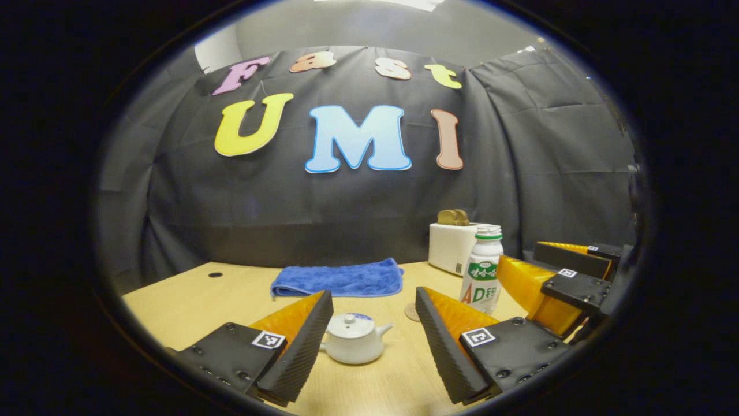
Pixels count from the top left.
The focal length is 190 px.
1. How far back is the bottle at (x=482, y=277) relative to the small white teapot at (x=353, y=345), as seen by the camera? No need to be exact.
0.03 meters more distance.
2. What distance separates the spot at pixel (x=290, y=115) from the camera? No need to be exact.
0.63 meters.
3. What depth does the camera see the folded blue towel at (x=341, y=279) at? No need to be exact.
It's about 0.49 meters away.
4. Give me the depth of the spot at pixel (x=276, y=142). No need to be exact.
Approximately 0.62 meters.
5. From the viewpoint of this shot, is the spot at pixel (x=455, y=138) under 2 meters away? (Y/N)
Y
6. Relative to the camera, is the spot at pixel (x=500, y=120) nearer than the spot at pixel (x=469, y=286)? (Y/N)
N
